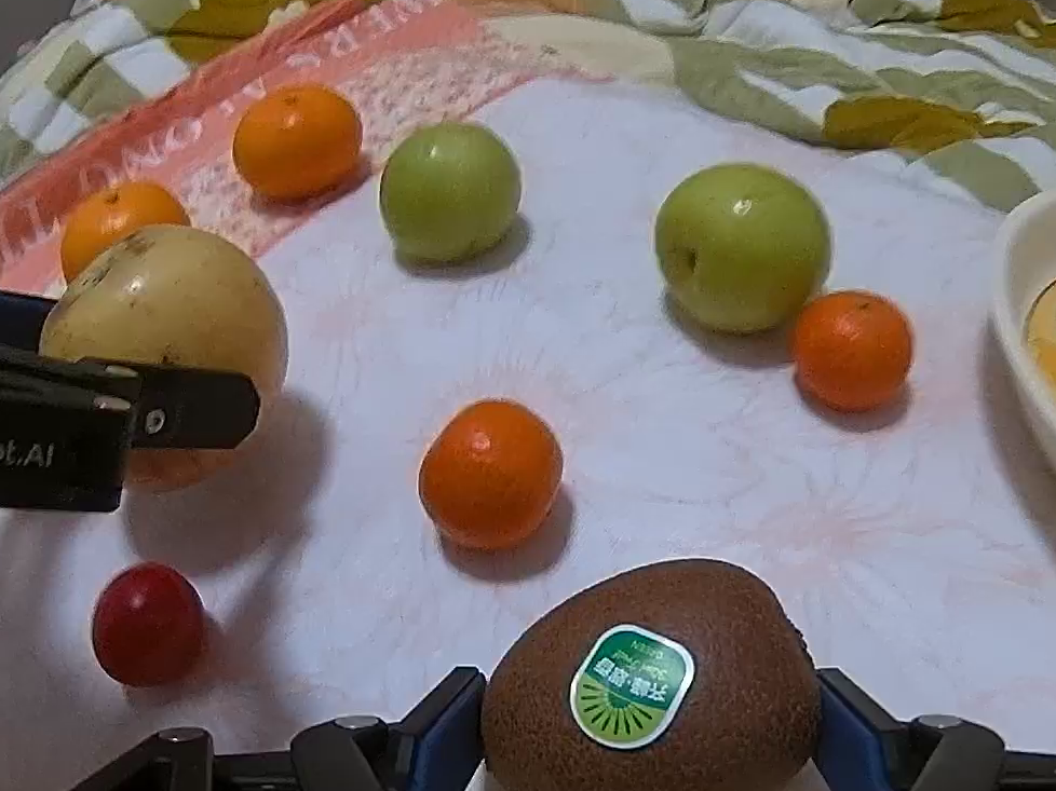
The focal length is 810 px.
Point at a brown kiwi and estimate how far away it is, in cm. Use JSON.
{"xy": [741, 732], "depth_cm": 11.8}
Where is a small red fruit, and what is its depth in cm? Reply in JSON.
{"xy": [147, 619], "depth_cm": 17.2}
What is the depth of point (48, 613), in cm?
19.7
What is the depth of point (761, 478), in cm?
22.2
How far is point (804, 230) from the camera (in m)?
0.227
